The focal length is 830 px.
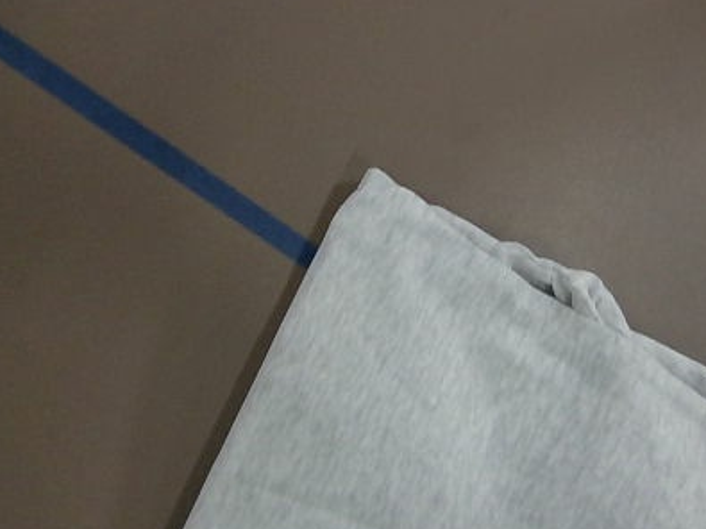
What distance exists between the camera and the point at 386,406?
317 millimetres

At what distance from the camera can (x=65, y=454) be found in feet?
0.910

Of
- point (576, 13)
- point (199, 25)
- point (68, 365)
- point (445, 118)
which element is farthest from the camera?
point (576, 13)

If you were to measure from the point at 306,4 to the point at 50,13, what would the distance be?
0.098 m

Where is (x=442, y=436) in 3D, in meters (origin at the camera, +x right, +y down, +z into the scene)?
(0.035, 0.067, 0.323)

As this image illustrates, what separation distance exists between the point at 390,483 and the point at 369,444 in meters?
0.017

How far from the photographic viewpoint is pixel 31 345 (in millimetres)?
281

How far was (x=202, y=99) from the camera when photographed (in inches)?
12.56

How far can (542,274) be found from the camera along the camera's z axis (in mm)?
352

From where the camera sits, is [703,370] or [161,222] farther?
[703,370]

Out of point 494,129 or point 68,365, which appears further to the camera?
point 494,129

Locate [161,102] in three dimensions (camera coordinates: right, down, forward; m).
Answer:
(-0.071, -0.060, 0.313)

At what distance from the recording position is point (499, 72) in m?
0.367

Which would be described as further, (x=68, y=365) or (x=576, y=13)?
(x=576, y=13)

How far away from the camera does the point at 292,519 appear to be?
0.297m

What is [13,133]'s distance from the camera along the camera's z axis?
293mm

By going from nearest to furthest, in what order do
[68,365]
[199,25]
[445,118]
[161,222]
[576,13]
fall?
[68,365] → [161,222] → [199,25] → [445,118] → [576,13]

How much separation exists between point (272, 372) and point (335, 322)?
3.0 centimetres

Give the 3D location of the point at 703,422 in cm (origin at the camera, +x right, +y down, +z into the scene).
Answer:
(15.6, 7.1, 36.3)

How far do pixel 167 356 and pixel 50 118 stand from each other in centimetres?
9.3

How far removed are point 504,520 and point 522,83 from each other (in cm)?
18.9

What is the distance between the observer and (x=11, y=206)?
0.287 m

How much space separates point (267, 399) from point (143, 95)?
12.0 cm
